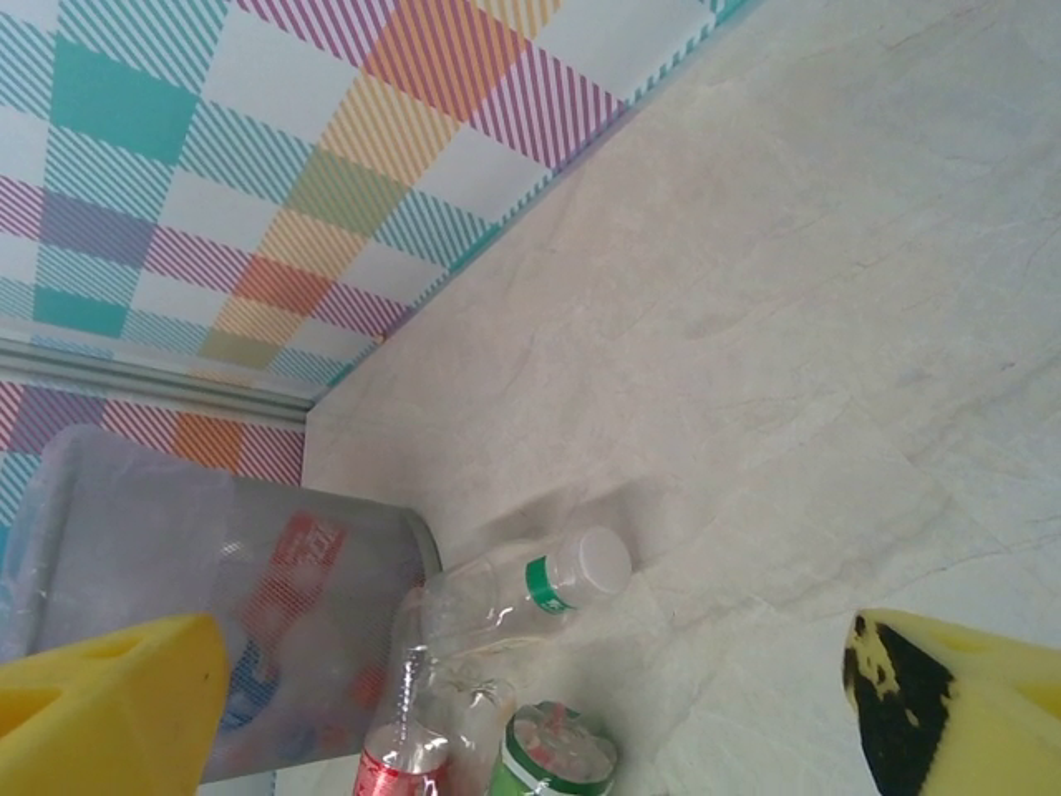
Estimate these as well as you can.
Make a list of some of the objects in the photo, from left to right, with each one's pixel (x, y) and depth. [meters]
translucent plastic bin: [304, 589]; 0.476 m
clear plastic bottle: [403, 753]; 0.458 m
clear plastic bottle: [514, 594]; 0.386 m

